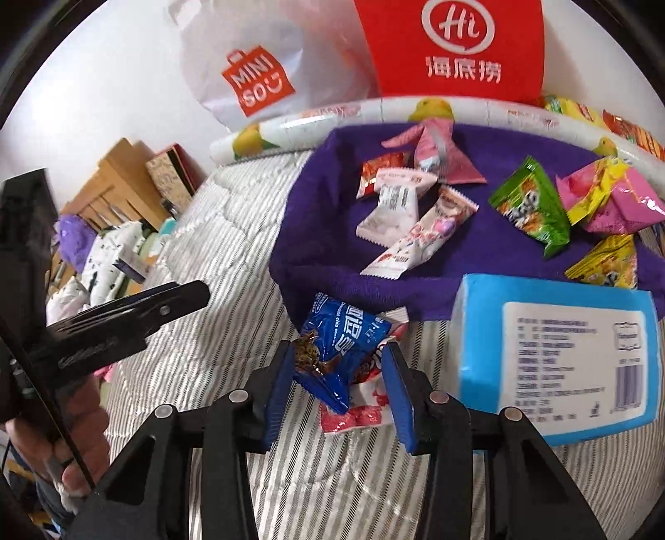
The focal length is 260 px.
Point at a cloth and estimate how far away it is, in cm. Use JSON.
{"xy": [319, 254], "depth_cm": 18.7}
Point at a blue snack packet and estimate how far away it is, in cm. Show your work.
Location: (338, 334)
Edges: (312, 393), (355, 307)
Size in the image = sqrt((355 - 312)^2 + (393 - 307)^2) = 96 px
Physical size: about 5.7 cm
Depth = focal length * physical size / size in the image = 260 * 5.7 / 96 = 15.4 cm
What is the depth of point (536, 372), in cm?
8.4
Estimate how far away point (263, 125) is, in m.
0.292
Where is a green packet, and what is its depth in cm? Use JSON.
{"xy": [527, 197], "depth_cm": 14.7}
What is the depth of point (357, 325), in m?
0.147
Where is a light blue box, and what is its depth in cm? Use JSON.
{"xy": [541, 351], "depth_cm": 8.7}
